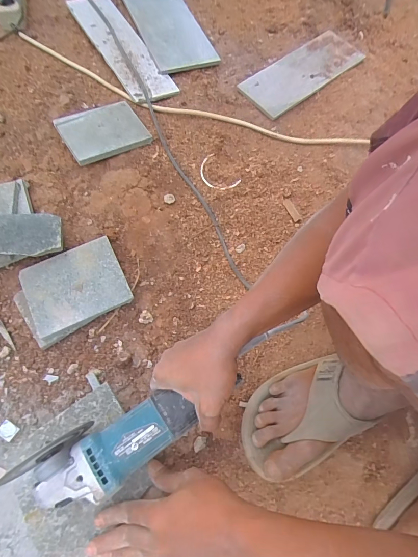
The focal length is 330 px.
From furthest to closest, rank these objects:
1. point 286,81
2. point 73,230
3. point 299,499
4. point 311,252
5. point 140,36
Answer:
point 140,36 > point 286,81 > point 73,230 > point 299,499 > point 311,252

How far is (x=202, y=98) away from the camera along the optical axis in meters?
0.712

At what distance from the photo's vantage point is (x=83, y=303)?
52.0 centimetres

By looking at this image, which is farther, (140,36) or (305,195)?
(140,36)

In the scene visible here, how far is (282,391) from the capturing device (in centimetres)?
45.3

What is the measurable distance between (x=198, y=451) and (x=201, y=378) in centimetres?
18.2

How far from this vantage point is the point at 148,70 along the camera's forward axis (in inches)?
28.59

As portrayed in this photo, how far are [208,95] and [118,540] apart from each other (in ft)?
2.564

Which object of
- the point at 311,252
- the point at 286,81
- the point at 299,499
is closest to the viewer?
the point at 311,252

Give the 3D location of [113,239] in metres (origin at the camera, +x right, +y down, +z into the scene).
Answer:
(-0.171, -0.071, 0.587)

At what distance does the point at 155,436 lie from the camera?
355 millimetres

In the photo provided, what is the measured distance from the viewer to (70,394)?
0.500 m

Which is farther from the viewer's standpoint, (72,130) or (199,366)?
(72,130)

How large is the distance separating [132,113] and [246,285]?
437 millimetres

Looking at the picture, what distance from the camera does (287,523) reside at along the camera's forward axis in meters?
0.285

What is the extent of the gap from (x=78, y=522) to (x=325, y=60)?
3.151ft

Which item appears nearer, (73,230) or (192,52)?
(73,230)

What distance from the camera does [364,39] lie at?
799 millimetres

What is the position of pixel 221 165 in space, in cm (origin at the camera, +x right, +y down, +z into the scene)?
(2.6, -22.6, 65.0)

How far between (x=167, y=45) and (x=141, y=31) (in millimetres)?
86

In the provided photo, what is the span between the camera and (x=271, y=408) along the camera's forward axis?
442mm

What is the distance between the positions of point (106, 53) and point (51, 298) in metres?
0.596

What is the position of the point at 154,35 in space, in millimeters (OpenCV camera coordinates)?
(-131, -583, 779)
